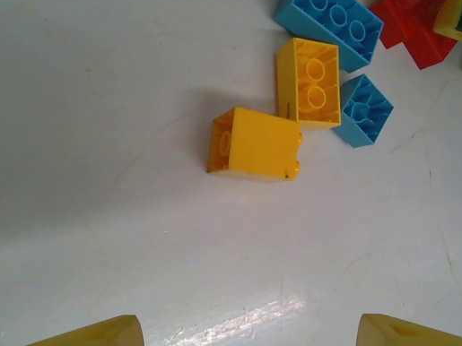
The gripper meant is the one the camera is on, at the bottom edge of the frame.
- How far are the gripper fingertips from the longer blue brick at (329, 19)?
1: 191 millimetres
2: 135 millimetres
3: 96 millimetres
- 1
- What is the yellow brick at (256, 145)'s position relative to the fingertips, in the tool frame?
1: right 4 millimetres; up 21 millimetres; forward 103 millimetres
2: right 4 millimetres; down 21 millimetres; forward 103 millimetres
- 1
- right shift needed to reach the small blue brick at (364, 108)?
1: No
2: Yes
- 2
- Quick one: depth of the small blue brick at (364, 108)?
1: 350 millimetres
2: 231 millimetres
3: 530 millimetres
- 2
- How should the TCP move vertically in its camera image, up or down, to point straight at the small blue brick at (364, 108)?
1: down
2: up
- 2
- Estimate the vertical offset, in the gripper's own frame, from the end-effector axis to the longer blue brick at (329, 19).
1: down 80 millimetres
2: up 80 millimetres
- 2
